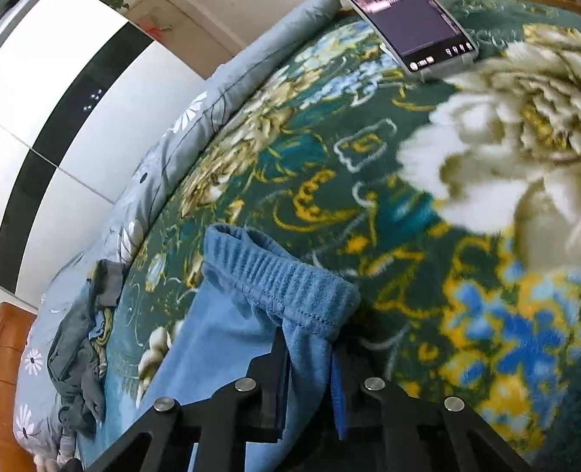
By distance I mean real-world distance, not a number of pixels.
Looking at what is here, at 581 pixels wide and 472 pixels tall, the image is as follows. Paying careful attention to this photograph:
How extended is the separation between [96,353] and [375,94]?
0.66 m

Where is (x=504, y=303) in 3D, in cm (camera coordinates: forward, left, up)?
(8.2, -9.1, -2.6)

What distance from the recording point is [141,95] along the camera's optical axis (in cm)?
136.4

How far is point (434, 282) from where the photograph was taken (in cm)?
10.9

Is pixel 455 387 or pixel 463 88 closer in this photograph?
pixel 455 387

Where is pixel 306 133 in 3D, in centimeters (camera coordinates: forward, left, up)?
(25.2, -1.5, 10.4)

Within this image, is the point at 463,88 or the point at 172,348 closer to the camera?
the point at 463,88

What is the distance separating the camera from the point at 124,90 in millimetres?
1282

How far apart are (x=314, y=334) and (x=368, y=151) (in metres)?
0.14

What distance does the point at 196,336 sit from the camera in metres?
0.17

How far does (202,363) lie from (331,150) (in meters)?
0.19

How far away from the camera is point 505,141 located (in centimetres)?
11.0

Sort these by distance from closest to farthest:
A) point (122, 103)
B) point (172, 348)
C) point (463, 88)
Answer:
point (463, 88) < point (172, 348) < point (122, 103)

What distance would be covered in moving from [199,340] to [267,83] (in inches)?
19.35

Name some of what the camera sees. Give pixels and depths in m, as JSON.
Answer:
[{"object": "flowered blanket", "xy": [327, 153], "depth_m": 0.212}, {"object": "dark green blanket", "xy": [306, 153], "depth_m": 0.232}]

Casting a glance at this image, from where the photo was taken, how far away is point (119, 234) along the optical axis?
1.638 ft

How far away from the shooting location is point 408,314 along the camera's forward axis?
11.0 cm

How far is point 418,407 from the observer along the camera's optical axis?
0.196 feet
